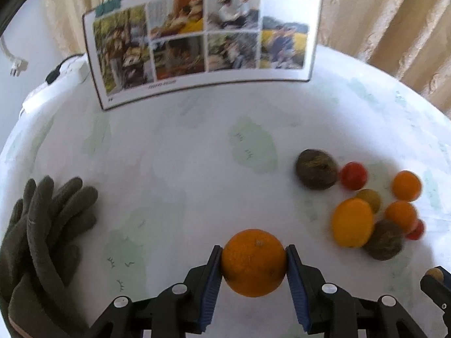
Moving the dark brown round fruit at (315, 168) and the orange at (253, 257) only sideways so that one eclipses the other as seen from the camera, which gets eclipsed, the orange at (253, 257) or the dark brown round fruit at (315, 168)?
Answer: the dark brown round fruit
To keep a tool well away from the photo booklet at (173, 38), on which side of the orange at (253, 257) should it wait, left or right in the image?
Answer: right
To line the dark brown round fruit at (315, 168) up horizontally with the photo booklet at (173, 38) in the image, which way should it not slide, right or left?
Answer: right
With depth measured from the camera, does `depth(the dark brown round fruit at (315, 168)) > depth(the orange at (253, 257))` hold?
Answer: yes
